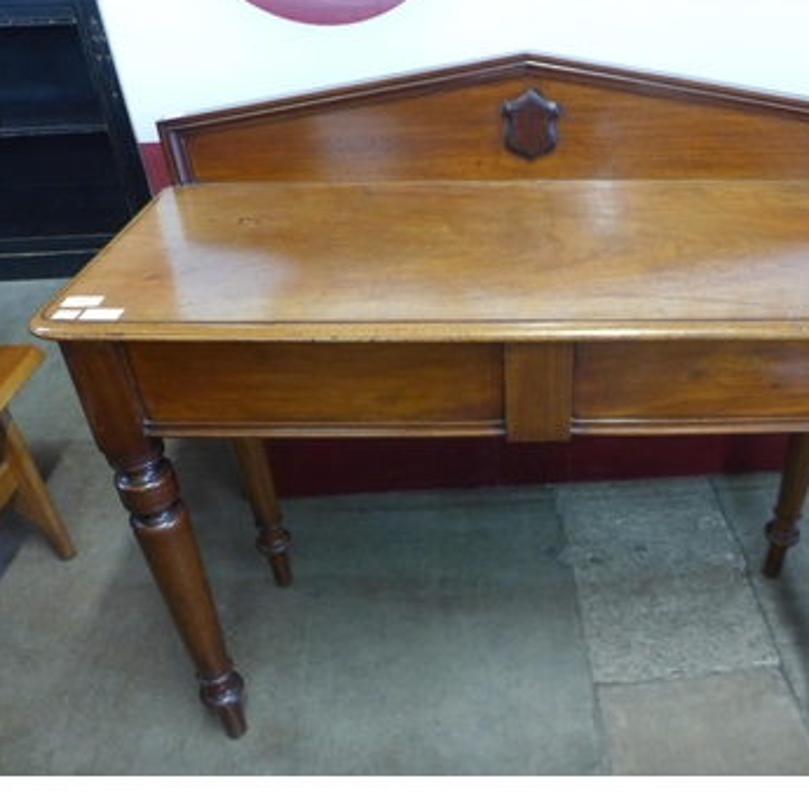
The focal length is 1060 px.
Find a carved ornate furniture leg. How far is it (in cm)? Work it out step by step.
Location: (155, 521)
Endpoints: (85, 343), (240, 732)
Span in the image = sqrt((240 - 85)**2 + (732 - 343)**2) = 419 px
Real span ~ 53.7 cm
Distance from the camera = focal length * real span / span in the image = 1060 * 53.7 / 419 = 135.9 cm
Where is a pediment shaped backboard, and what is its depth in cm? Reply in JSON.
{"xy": [531, 132], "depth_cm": 156.5}
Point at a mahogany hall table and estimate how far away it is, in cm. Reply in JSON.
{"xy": [533, 345], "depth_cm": 121.7}
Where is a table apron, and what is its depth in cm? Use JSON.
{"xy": [538, 388], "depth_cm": 125.0}
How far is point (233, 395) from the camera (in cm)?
126.4
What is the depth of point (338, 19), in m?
1.638
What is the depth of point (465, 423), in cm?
129.9
